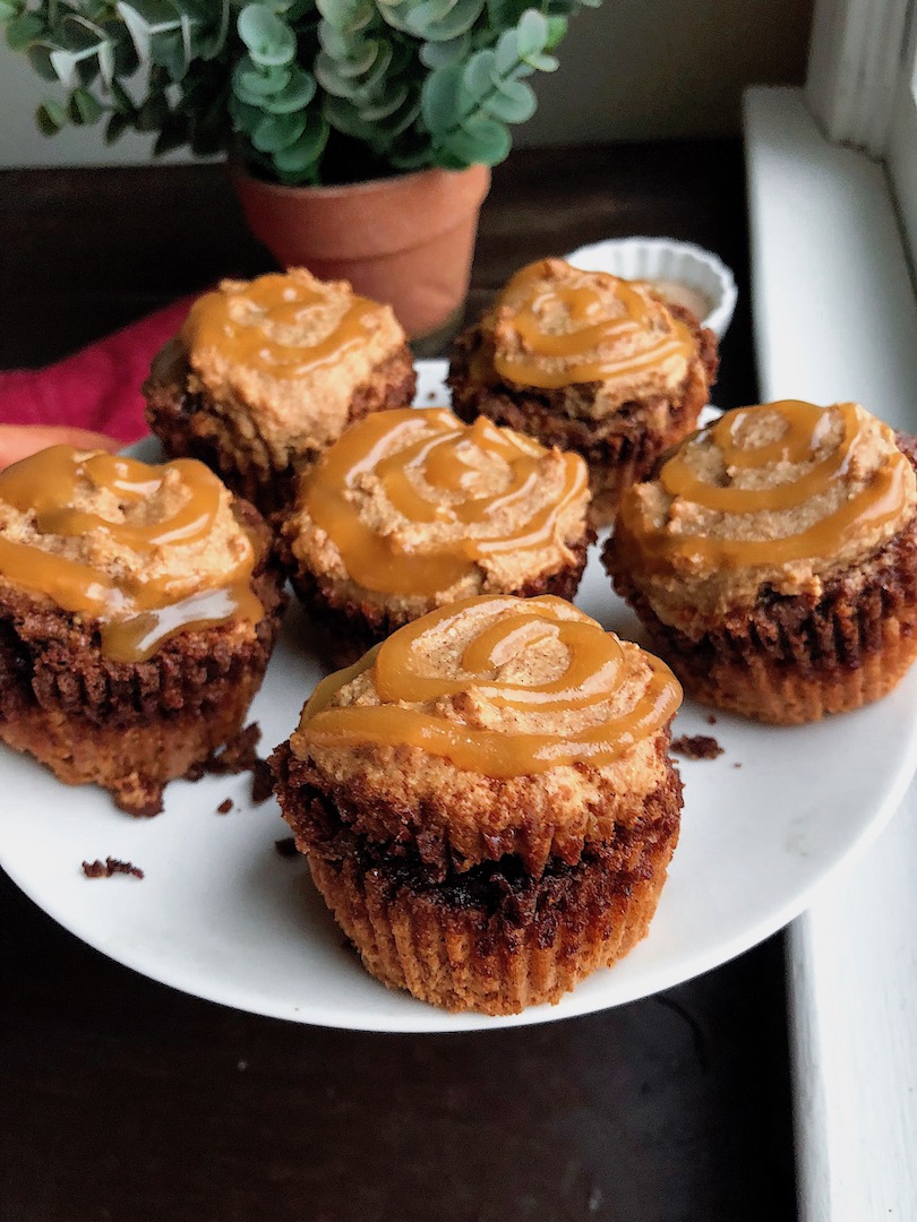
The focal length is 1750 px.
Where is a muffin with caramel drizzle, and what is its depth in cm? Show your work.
Pixel: (488, 800)
Edges: (418, 995), (558, 599)
Apparent size = √((558 − 418)² + (995 − 599)²) = 420 px
Real size ≈ 7.6 cm
Depth = focal length × real size ÷ apparent size = 1750 × 7.6 ÷ 420 = 31.7 cm
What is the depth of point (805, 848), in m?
0.34
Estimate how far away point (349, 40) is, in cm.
44.7
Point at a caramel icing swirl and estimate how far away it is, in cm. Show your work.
Pixel: (498, 690)
Edges: (307, 705), (677, 683)
Apparent size = √((677 − 307)² + (705 − 683)²) = 371 px
Real size ≈ 6.8 cm
Depth = focal length × real size ÷ apparent size = 1750 × 6.8 ÷ 371 = 32.1 cm
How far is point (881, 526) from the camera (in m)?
0.35
